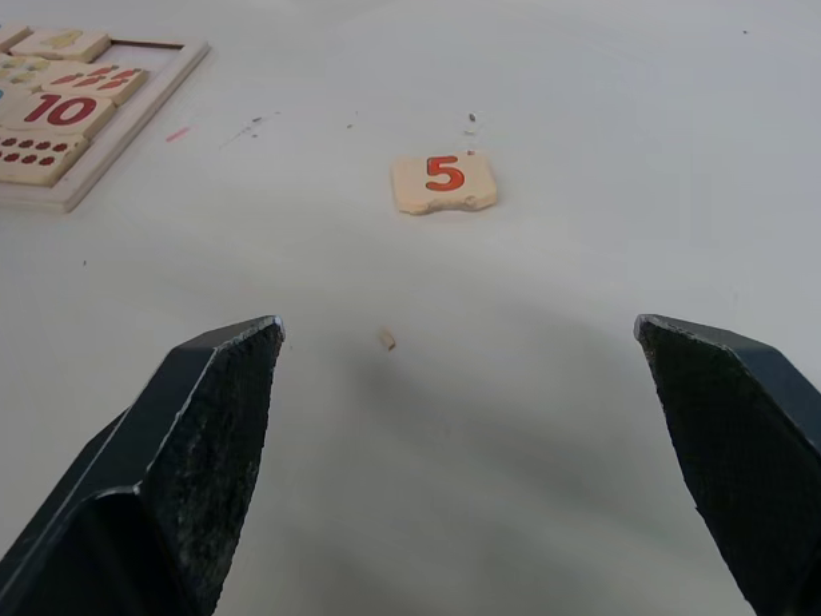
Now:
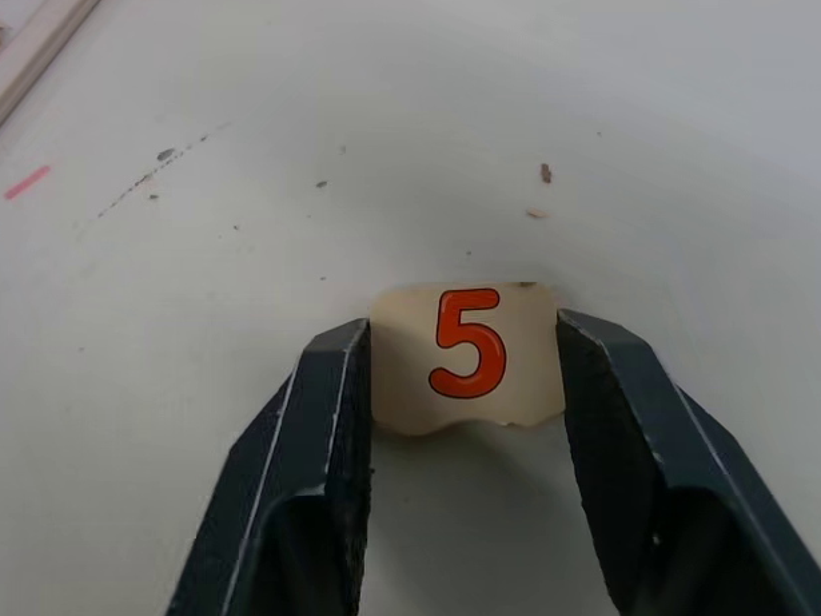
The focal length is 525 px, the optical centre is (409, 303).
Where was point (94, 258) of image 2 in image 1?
[225, 160]
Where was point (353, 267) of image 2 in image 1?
[374, 155]
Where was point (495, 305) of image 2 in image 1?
[456, 161]
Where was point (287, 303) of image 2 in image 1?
[340, 170]
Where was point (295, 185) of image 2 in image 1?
[335, 127]
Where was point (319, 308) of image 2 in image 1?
[358, 170]
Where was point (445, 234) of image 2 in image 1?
[421, 141]
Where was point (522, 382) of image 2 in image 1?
[471, 181]
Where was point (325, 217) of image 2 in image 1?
[354, 137]
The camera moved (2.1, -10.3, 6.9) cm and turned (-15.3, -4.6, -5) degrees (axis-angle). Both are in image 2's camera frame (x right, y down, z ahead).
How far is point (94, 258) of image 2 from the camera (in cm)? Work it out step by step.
Same point in image 1: (225, 160)
Lens distortion: small
Corrected for the turn = (225, 160) rotated by (15.3, 4.6, 5) degrees = (273, -17)
Parallax in y = -17 - 258 = -275 px
Pixels from centre = -17 - 303 = -320 px
Depth = (focal length * move down - pixels from centre * move ahead) / parallax = (525 * (-10.3) - (-320) * 6.9) / (-275) = (-5407.5 - (-2208)) / (-275) = -3199.5 / (-275) = 11.6 cm
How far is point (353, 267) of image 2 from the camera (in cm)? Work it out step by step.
Same point in image 1: (374, 155)
Lens distortion: small
Corrected for the turn = (374, 155) rotated by (15.3, 4.6, 5) degrees = (436, -14)
Parallax in y = -14 - 267 = -281 px
Pixels from centre = -14 - 303 = -317 px
Depth = (focal length * move down - pixels from centre * move ahead) / parallax = (525 * (-10.3) - (-317) * 6.9) / (-281) = (-5407.5 - (-2187.3)) / (-281) = -3220.2 / (-281) = 11.5 cm
